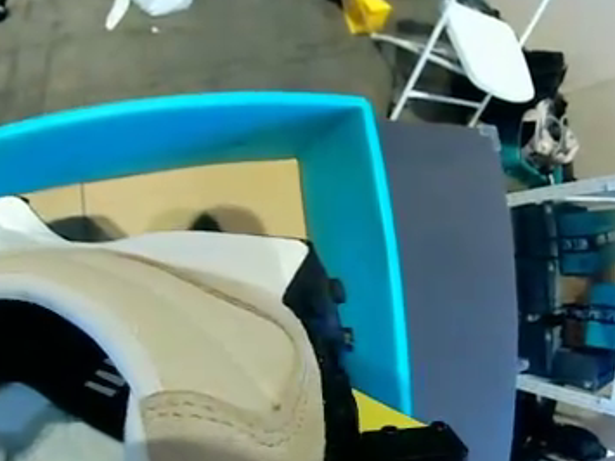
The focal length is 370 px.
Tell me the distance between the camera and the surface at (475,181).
about 463 mm

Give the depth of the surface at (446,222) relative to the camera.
about 436 mm

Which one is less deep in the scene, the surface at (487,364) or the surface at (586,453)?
the surface at (487,364)

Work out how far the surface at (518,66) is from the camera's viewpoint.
about 1071 mm

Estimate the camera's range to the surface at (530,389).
about 1162 mm

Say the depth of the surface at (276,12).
about 1236 mm

